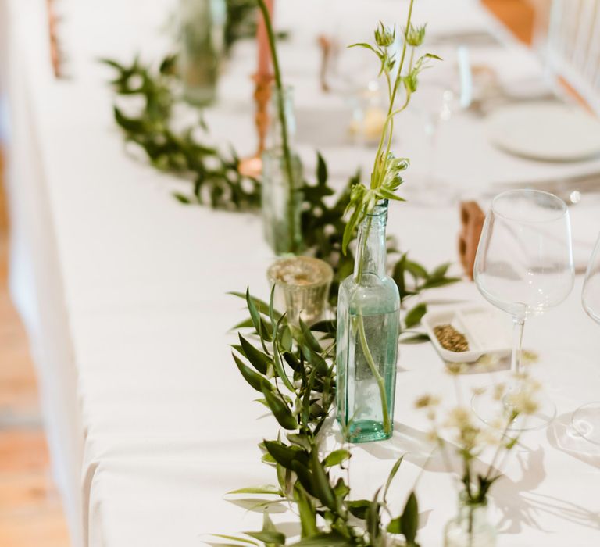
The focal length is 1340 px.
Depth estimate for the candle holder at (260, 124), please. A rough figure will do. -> ~1.6 meters.
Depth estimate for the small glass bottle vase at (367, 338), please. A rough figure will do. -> ~1.1 meters.
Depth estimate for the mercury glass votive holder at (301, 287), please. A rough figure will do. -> ~1.3 meters.
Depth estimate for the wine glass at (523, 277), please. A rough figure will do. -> ~1.1 meters.
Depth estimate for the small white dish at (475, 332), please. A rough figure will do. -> ~1.3 meters.
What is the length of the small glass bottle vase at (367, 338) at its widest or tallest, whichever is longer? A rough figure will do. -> ~0.2 meters.
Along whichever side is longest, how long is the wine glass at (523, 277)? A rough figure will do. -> ~0.2 meters.
